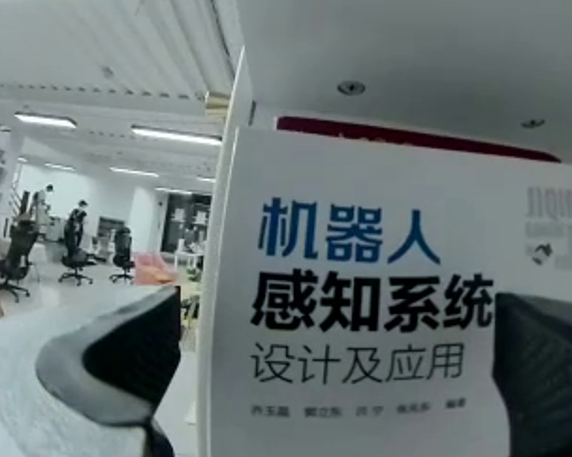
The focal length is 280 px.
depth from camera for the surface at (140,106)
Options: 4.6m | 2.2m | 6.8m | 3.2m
3.2m

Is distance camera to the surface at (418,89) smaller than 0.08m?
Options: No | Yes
No

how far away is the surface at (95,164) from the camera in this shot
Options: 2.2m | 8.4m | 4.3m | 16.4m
4.3m

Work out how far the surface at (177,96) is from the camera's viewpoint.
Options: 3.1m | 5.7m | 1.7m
3.1m

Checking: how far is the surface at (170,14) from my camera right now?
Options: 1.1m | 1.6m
1.6m

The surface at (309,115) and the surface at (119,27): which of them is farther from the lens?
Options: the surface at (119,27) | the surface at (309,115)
the surface at (119,27)

